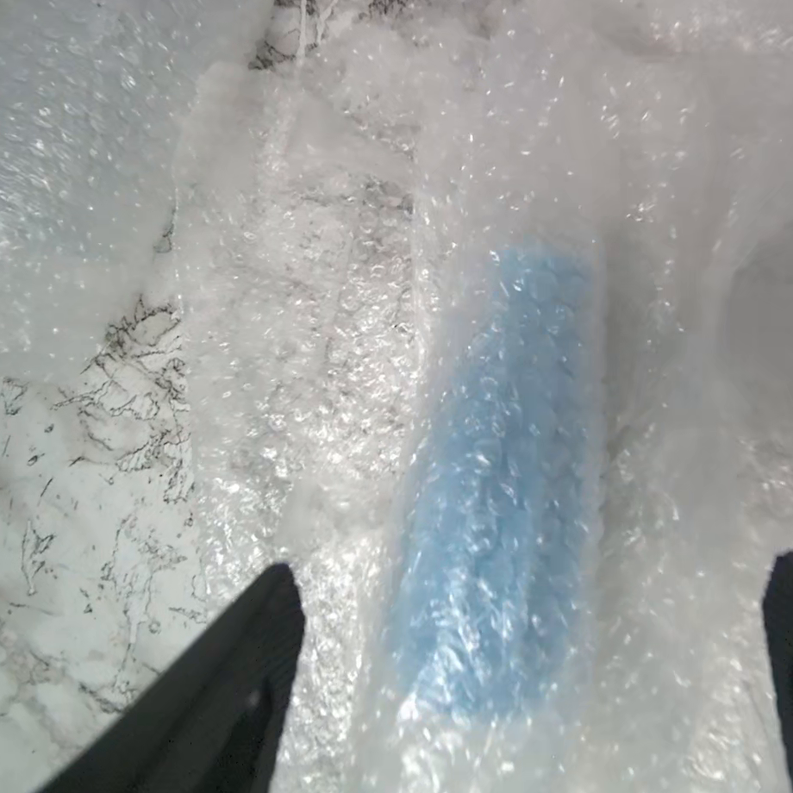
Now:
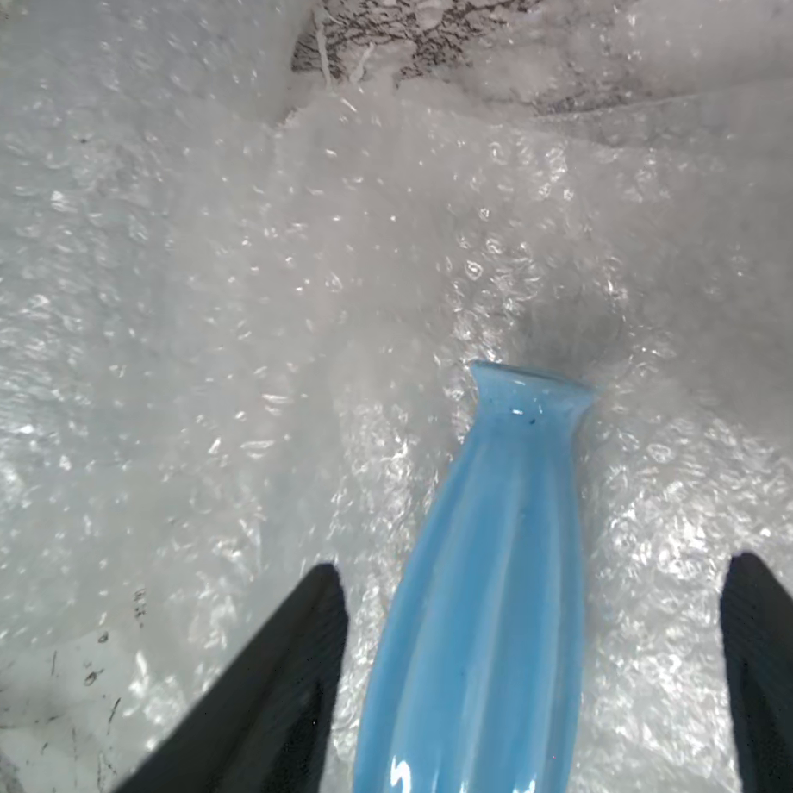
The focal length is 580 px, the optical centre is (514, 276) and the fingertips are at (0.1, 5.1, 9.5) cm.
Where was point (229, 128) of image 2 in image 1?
[211, 25]
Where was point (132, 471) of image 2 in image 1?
[91, 264]
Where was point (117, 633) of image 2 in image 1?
[60, 425]
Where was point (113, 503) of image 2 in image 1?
[72, 284]
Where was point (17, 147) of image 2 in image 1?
[52, 2]
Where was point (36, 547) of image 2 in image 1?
[10, 296]
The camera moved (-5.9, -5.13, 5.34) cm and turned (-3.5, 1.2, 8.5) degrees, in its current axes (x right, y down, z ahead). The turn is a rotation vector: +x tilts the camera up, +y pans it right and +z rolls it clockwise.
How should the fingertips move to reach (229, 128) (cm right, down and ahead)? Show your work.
In image 1: (211, 25)
Lens distortion: small, but non-square pixels can throw off triangulation
Estimated depth ~ 16.8 cm
Right of the camera ~ -8.2 cm
Down from the camera ~ -4.0 cm
Offset = (right, down, depth) - fingertips = (-8.2, -4.0, 16.8) - (0.1, 5.1, 9.5) = (-8.3, -9.1, 7.3) cm
If I closed now, would that point be between the fingertips? no
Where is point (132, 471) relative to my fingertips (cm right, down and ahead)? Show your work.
In image 1: (91, 264)
Lens distortion: small
With the camera's turn undone = (91, 264) rotated by (3.5, -1.2, -8.5) degrees = (73, 293)
Disparity in y = 293 - 471 = -178 px
Pixels from centre = 293 - 276 = 17 px
Depth = (focal length * move down - pixels from centre * move ahead) / disparity = (580 * (-5.13) - 17 * 5.34) / (-178) = (-2975.4 - 90.78) / (-178) = -3066.18 / (-178) = 17.2 cm
Right of the camera ~ -11.3 cm
Down from the camera ~ 5.4 cm
Offset = (right, down, depth) - fingertips = (-11.3, 5.4, 17.2) - (0.1, 5.1, 9.5) = (-11.4, 0.3, 7.7) cm
If I closed now, would that point be between the fingertips? no
